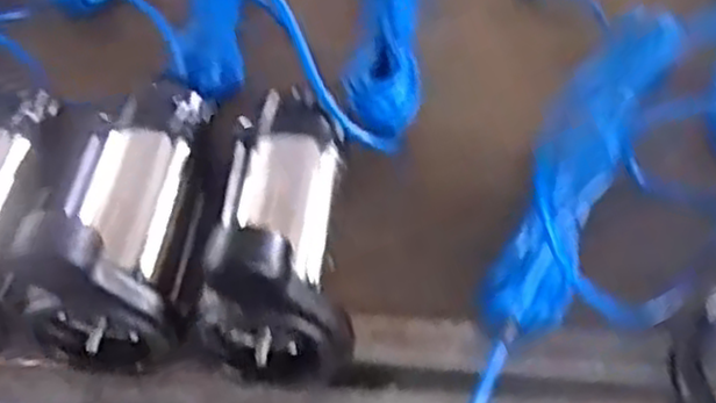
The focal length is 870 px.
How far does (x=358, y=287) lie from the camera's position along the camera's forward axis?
754mm

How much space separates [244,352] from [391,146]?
23.6cm

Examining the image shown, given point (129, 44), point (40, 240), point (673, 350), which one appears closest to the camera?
point (40, 240)

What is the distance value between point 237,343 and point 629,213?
12.97 inches

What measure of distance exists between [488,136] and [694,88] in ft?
0.823

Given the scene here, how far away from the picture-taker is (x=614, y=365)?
26.35 inches

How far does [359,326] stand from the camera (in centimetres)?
68.5

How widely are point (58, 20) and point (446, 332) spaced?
525 mm

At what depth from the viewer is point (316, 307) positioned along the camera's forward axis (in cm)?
59.1

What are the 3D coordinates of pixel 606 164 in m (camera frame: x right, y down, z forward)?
(0.207, -0.031, 0.723)

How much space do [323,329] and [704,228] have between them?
0.317m

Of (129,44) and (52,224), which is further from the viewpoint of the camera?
(129,44)

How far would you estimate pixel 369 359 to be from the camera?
681 mm

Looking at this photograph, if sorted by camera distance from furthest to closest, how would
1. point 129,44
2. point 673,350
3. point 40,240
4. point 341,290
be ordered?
point 129,44, point 341,290, point 673,350, point 40,240

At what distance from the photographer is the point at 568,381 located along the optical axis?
0.675m

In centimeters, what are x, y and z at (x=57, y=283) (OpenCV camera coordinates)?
(-20.5, 5.6, 59.1)

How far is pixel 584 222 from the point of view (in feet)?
2.350

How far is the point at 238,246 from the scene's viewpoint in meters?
0.555

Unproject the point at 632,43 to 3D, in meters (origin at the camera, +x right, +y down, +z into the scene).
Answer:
(0.234, -0.135, 0.737)

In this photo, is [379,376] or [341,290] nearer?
[379,376]

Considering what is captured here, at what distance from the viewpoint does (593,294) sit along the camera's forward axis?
0.658 meters

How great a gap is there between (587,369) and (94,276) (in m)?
0.373
